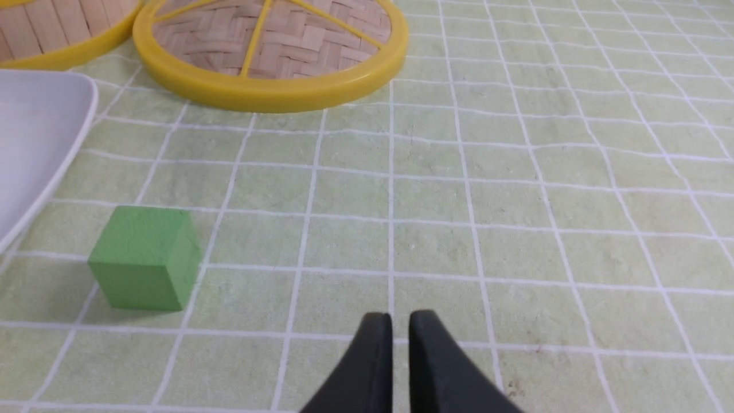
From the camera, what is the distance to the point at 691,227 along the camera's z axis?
31.8cm

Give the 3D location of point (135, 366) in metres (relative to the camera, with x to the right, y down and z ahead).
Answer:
(-0.106, 0.066, 0.229)

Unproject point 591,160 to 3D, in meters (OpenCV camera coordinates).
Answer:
(0.147, -0.039, 0.360)

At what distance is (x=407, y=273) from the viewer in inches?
10.92

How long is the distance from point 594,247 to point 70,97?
33.9 cm

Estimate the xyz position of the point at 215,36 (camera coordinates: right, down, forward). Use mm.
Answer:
(-122, -135, 394)

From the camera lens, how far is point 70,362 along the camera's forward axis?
22.9 centimetres

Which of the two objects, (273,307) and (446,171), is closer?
(273,307)

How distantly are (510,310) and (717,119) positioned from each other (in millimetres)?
276

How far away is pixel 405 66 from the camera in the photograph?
0.438 meters

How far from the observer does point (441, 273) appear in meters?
0.279

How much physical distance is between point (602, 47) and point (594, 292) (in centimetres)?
30.1

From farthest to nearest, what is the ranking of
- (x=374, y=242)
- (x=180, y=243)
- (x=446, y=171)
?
(x=446, y=171)
(x=374, y=242)
(x=180, y=243)

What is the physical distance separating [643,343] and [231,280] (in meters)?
0.207

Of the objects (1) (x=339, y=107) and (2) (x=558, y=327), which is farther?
(1) (x=339, y=107)

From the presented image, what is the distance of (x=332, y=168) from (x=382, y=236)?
0.066m

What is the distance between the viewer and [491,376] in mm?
238

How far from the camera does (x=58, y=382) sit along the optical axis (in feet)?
0.727

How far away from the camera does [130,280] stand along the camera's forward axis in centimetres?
23.3

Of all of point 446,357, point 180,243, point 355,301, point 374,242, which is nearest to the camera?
point 446,357

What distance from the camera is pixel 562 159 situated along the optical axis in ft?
1.174

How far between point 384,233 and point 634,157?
7.69 inches

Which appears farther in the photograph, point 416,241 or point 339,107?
point 339,107
